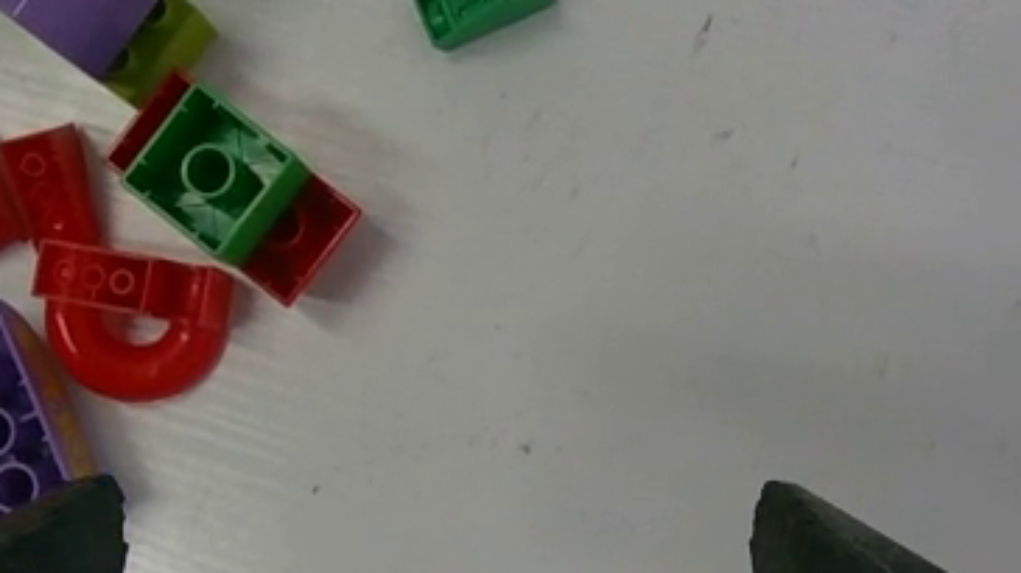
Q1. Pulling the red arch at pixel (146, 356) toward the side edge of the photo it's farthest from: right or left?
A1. right

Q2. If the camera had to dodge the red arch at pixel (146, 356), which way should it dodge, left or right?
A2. right

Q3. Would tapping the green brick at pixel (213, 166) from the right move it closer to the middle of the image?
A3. no

